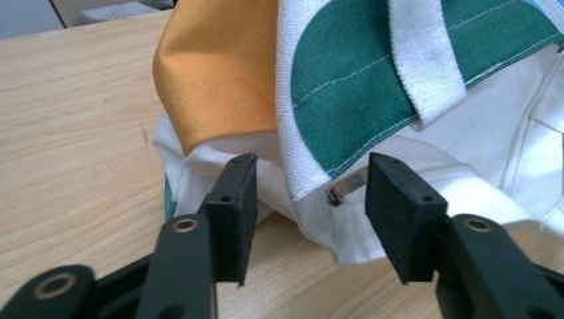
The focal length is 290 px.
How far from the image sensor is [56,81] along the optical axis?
1.016ft

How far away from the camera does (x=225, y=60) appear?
0.136 m

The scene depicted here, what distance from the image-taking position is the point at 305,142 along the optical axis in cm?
8.8

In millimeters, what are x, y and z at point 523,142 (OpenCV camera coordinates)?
(203, -14, 242)

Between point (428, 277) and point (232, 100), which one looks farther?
point (232, 100)

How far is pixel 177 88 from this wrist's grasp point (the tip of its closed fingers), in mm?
67

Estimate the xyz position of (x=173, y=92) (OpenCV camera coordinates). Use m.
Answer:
(-0.047, -0.029, 0.123)

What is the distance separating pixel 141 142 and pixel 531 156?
32.4cm

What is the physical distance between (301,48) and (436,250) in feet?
0.229

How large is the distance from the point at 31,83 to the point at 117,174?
18.8 centimetres

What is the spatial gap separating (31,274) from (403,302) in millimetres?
222

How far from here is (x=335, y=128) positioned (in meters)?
0.092

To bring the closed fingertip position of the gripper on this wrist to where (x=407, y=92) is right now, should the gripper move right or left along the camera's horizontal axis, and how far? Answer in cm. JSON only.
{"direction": "right", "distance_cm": 3.5}

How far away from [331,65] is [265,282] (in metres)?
0.134

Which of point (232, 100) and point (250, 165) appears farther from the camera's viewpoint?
point (232, 100)

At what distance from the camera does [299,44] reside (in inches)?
3.61

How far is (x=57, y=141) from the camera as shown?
0.815 ft

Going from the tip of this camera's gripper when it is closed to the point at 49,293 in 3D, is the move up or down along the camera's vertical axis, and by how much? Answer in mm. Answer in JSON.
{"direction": "down", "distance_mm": 17}

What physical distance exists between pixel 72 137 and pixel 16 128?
0.185ft

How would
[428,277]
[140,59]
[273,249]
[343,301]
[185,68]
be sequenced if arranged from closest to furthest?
1. [428,277]
2. [185,68]
3. [343,301]
4. [273,249]
5. [140,59]

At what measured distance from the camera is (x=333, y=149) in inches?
3.55

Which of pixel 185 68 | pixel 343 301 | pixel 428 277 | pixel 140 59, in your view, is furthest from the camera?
pixel 140 59

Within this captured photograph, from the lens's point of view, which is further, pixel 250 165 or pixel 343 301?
pixel 343 301

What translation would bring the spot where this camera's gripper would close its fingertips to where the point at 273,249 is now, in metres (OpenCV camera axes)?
(-0.016, 0.051, 0.074)

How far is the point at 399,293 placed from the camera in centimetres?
17.0

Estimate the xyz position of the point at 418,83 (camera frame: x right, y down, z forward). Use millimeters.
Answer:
(49, -28, 103)

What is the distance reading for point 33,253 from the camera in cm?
18.1
